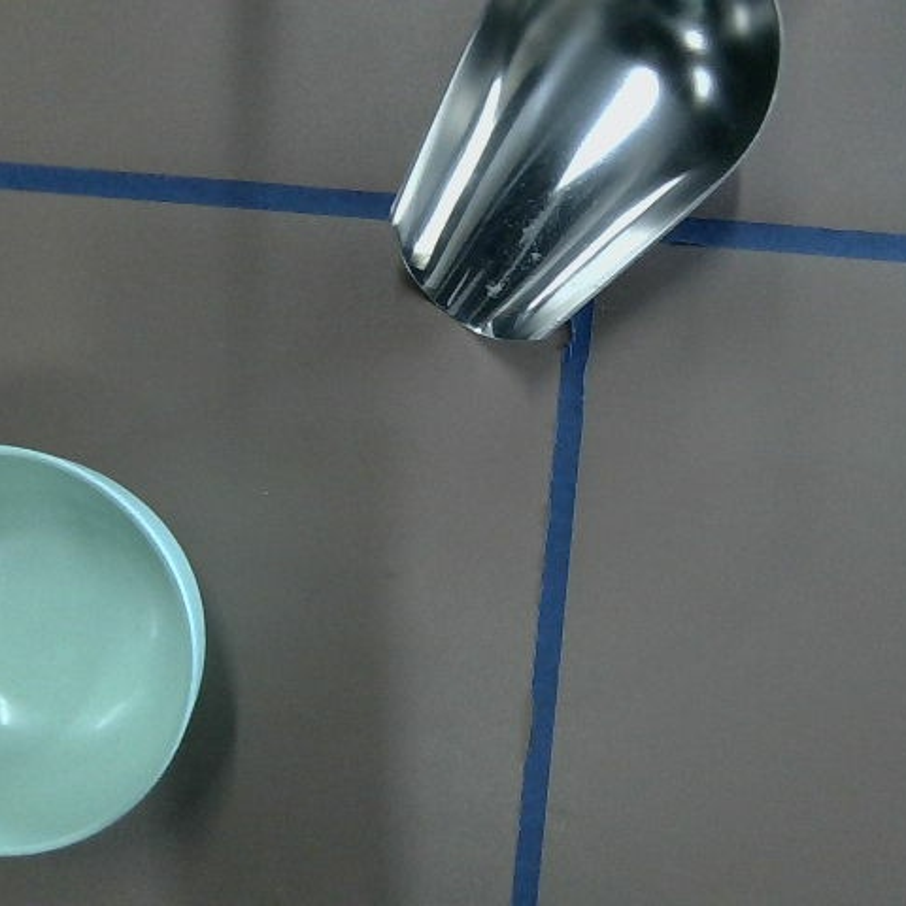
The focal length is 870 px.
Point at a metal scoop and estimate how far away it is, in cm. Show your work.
Pixel: (589, 121)
Edges: (451, 79), (699, 203)
Apparent size = sqrt((699 - 451)^2 + (203 - 79)^2) = 277 px
Actual size: about 9.5 cm
Depth = focal length * actual size / apparent size = 870 * 9.5 / 277 = 29.8 cm
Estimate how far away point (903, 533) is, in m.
0.333
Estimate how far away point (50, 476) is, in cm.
32.3
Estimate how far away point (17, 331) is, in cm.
33.5
